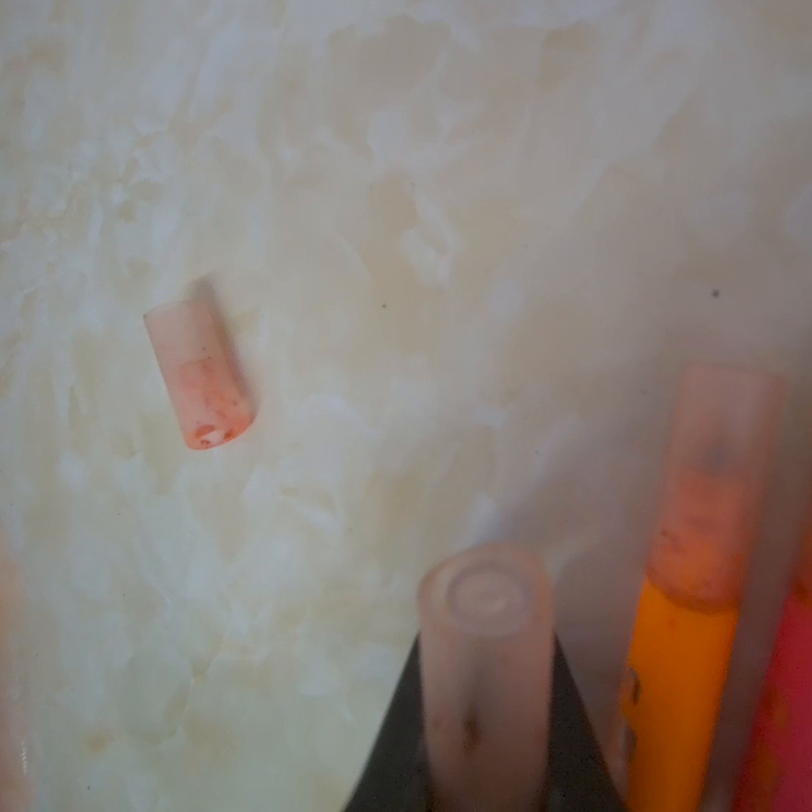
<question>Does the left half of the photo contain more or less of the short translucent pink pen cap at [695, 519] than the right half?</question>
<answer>Less</answer>
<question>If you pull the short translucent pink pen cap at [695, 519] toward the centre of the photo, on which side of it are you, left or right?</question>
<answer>Left</answer>
